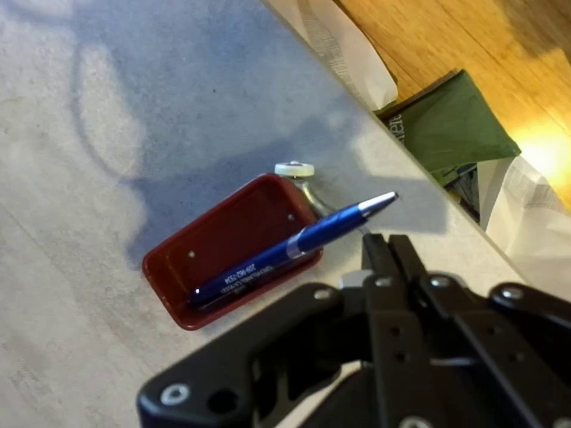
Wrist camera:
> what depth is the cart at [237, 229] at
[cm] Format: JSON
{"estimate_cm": 25.5}
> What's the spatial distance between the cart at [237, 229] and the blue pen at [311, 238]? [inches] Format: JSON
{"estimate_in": 2.5}
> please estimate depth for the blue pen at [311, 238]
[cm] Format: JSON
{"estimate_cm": 20.8}
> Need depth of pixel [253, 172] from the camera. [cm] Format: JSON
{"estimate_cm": 25.6}
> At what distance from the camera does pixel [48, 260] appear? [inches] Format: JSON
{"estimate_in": 12.3}
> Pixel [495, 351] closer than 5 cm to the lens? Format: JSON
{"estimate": false}
